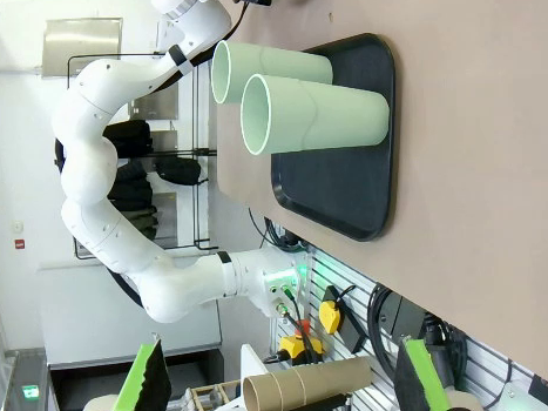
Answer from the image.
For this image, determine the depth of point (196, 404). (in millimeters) Roughly 3313mm.
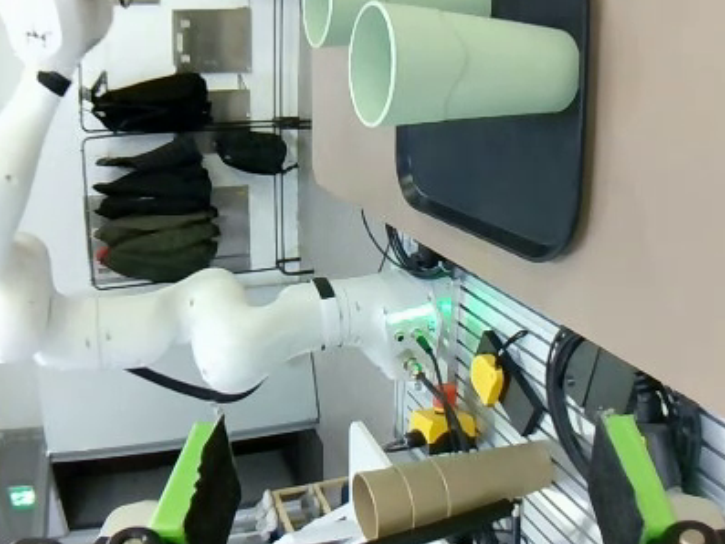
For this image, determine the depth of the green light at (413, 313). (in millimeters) Roughly 1017mm.
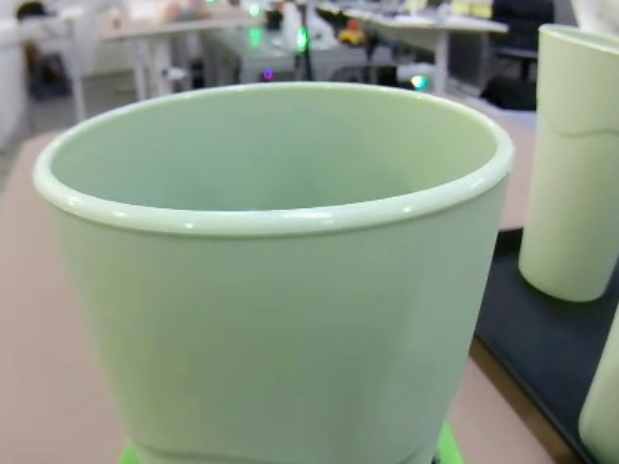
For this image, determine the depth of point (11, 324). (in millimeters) Roughly 289mm.
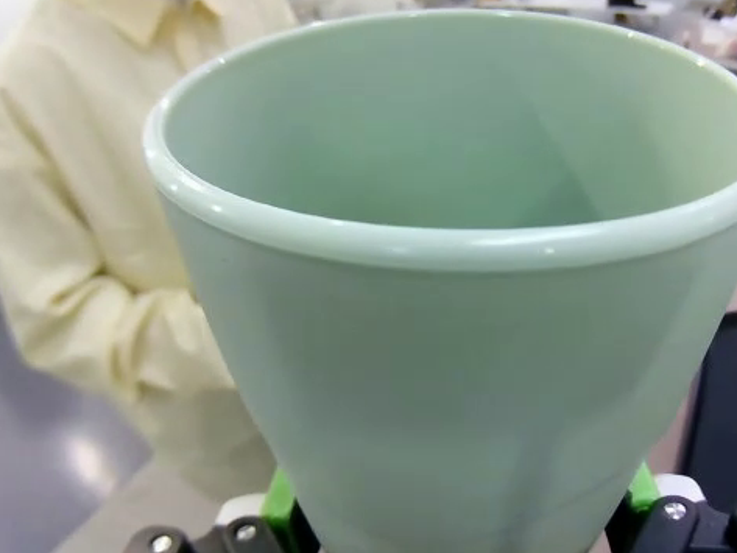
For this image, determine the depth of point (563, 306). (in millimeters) Roughly 50mm.
